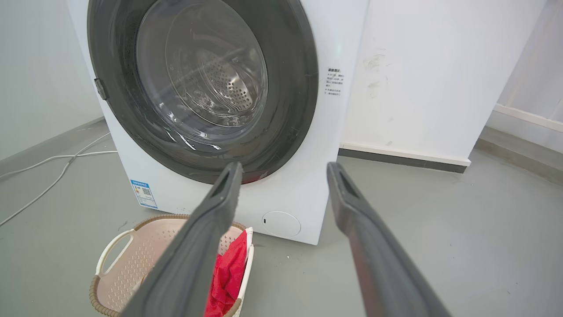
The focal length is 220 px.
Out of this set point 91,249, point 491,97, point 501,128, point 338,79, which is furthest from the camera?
point 501,128

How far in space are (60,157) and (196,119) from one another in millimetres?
1001

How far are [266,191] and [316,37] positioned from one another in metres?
0.37

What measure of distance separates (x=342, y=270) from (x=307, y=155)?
37.0cm

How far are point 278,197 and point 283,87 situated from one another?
29.8 cm

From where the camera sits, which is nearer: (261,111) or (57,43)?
(261,111)

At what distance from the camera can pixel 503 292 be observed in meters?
0.56

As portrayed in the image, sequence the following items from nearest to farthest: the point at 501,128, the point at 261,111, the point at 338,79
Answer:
the point at 338,79 → the point at 261,111 → the point at 501,128

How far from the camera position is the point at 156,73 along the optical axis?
51.4 cm

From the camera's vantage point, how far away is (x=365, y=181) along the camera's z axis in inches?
38.17

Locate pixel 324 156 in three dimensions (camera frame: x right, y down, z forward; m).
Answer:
(0.100, 0.001, 0.481)

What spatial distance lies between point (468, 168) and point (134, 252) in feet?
4.67

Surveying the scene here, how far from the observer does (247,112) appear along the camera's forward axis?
0.52m

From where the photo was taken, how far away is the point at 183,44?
1.539 ft

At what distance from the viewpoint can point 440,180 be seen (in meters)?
0.98

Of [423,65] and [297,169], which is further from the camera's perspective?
[423,65]

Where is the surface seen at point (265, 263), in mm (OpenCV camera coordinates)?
(-40, 308, 630)

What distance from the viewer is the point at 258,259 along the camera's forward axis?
2.088 feet

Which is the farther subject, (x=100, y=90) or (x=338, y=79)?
(x=100, y=90)

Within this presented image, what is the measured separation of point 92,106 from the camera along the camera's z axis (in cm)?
121.8

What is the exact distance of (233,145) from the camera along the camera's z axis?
1.655 ft

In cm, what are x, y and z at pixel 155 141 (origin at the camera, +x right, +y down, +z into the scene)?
(-30.4, -3.5, 53.6)

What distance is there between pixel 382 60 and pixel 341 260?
0.77m
